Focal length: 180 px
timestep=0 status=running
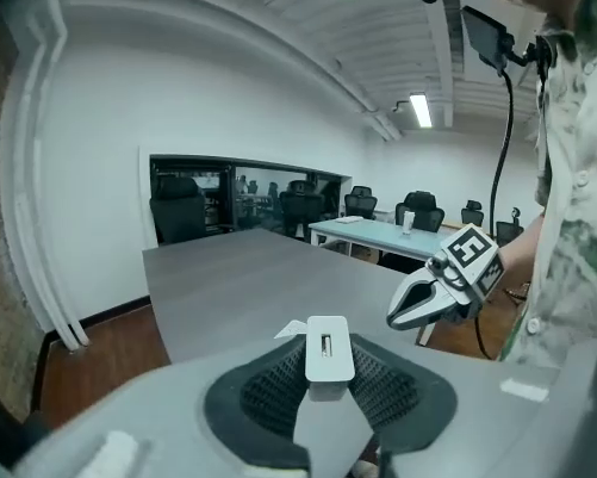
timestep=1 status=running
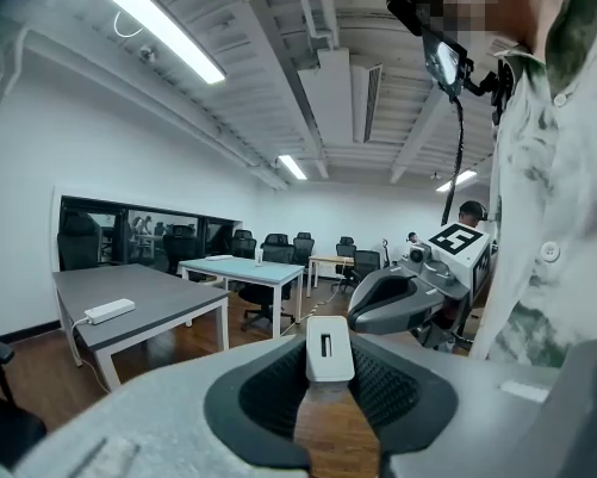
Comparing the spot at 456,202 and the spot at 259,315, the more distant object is the spot at 456,202.
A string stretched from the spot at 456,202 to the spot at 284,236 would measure 4.03 m.
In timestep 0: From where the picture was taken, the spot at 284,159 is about 2.19 m away.
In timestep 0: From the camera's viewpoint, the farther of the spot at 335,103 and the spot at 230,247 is the spot at 335,103.
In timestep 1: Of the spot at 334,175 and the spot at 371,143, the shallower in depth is the spot at 371,143.
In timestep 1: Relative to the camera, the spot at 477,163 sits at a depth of 2.30 m.
